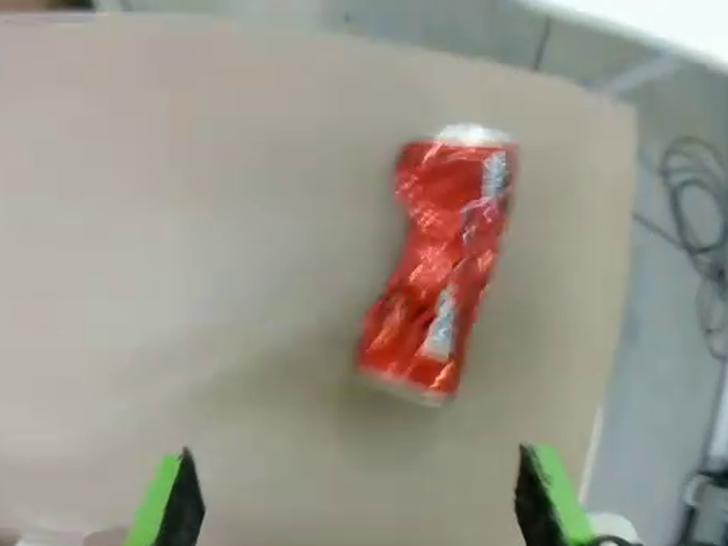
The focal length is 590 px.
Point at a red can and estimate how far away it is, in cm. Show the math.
Location: (439, 270)
Endpoints: (411, 390), (464, 133)
Span in the image = sqrt((464 - 411)^2 + (390 - 133)^2) = 262 px
Actual span ≈ 11.9 cm
Depth = focal length * actual span / span in the image = 590 * 11.9 / 262 = 26.8 cm
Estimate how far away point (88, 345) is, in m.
0.291
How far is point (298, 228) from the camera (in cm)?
29.6
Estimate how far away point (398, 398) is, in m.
0.306
